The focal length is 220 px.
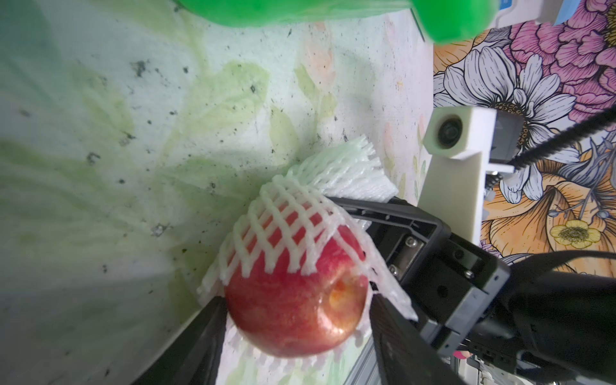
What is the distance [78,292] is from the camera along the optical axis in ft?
0.226

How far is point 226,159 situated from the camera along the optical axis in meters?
0.107

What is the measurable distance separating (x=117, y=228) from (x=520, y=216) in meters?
0.718

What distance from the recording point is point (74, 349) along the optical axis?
6.9 cm

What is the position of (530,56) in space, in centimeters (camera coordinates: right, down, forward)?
(47.5, -25.1, 44.5)

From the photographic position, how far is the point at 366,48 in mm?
224

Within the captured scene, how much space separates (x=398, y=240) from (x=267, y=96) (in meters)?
0.122

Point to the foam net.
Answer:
(286, 229)

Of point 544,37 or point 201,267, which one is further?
point 544,37

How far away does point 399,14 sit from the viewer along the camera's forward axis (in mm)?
300

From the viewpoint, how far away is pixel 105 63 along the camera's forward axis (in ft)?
0.236

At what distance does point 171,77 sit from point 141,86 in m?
0.012

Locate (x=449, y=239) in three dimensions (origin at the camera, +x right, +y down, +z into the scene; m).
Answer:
(0.104, 0.035, 0.151)

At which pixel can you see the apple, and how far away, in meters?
[286,320], 0.077 meters

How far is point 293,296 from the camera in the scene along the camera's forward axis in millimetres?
78

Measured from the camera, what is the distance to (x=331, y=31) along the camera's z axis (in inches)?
6.82

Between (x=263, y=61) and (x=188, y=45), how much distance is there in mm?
42

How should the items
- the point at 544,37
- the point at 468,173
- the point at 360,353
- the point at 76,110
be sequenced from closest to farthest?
the point at 76,110, the point at 468,173, the point at 360,353, the point at 544,37

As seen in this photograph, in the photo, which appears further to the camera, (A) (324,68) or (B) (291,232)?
(A) (324,68)
